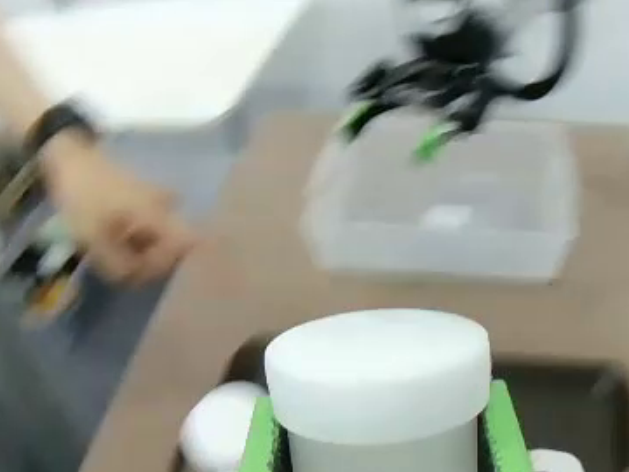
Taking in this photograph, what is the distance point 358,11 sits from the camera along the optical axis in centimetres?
146.7

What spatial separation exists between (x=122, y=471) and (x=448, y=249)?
1.313ft

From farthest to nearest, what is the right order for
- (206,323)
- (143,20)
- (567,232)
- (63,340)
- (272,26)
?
(63,340), (143,20), (272,26), (206,323), (567,232)

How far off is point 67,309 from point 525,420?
65.74 inches

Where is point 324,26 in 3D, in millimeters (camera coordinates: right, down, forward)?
(22, -521, 1518)

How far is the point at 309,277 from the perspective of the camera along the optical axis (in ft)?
2.32

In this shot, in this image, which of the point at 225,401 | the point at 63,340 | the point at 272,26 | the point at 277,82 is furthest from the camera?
the point at 63,340

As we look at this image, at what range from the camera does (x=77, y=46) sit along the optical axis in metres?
1.32

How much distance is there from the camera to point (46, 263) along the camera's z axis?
2.00 m

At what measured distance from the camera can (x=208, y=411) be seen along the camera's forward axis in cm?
38.4

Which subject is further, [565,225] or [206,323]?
[206,323]

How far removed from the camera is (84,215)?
0.49 metres

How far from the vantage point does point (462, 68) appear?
585 millimetres

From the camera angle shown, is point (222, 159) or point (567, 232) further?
point (222, 159)

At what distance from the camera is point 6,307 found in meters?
0.80

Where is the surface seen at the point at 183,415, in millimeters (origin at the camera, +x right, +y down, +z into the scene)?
(-129, 174, 591)

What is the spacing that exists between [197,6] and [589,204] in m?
1.03

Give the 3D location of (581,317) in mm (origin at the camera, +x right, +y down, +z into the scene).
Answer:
(278, 85, 615)

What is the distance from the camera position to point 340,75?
1.60 meters

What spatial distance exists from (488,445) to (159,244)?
441mm

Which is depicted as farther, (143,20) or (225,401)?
(143,20)

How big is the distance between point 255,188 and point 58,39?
0.86 metres

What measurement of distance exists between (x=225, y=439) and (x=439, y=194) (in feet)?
1.66
